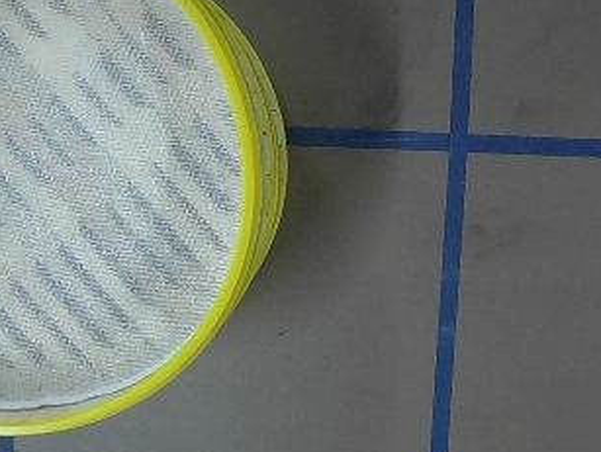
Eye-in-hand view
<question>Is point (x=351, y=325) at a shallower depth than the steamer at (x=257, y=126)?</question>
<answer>No</answer>
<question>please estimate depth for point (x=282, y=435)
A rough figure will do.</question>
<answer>51 cm, roughly.</answer>
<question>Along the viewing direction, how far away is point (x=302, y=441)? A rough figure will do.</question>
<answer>The depth is 51 cm.</answer>
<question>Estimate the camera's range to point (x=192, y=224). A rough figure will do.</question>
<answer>Maybe 41 cm.</answer>
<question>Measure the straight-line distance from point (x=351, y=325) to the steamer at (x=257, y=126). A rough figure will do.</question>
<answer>About 16 cm.</answer>
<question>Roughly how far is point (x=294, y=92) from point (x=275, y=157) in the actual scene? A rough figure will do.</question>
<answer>Somewhere around 7 cm.</answer>
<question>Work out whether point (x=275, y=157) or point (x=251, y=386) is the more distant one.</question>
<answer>Point (x=251, y=386) lies farther out.</answer>
